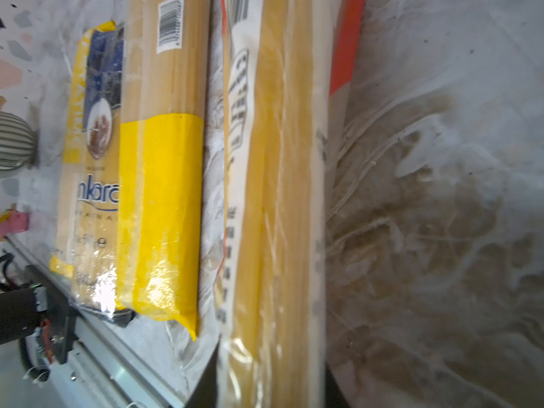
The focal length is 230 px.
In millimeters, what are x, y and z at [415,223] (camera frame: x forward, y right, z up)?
(109, 67, -8)

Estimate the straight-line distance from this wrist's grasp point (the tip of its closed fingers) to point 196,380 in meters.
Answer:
0.128

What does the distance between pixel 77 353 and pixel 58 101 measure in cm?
35.4

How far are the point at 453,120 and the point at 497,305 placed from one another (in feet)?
0.242

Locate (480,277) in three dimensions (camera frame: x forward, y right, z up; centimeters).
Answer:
(9.7, 8.6, -2.8)

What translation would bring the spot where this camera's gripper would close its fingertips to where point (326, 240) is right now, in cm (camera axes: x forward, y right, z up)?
(3.5, 3.4, 3.0)

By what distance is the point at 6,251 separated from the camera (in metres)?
0.482

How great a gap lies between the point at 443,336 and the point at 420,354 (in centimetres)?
1.3

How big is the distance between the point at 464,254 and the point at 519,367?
0.136 ft

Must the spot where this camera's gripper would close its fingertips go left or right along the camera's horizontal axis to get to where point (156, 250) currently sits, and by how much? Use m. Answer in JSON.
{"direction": "left", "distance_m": 0.083}

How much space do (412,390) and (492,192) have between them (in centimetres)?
8.9

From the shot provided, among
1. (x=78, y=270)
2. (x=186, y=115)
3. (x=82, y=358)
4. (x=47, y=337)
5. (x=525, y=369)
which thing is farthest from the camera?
(x=47, y=337)

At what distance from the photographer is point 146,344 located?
0.700 feet

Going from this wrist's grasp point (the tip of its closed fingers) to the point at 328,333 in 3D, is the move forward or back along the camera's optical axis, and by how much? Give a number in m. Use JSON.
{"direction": "forward", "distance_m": 0.033}

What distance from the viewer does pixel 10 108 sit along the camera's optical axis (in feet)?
1.569

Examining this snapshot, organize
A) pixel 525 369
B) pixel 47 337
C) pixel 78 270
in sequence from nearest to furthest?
pixel 525 369
pixel 78 270
pixel 47 337

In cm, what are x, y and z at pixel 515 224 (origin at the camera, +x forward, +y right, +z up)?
(9.3, 9.6, -0.8)

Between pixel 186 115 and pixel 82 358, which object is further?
pixel 82 358

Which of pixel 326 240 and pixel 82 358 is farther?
pixel 82 358

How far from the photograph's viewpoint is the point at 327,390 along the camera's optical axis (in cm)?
6.1

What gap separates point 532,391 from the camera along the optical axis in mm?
89

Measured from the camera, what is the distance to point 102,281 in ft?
0.685

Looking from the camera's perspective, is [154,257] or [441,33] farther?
[154,257]

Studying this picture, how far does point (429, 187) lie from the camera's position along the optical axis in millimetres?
107

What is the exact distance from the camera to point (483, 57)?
99 millimetres

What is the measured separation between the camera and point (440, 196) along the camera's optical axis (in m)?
0.105

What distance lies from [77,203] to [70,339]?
187mm
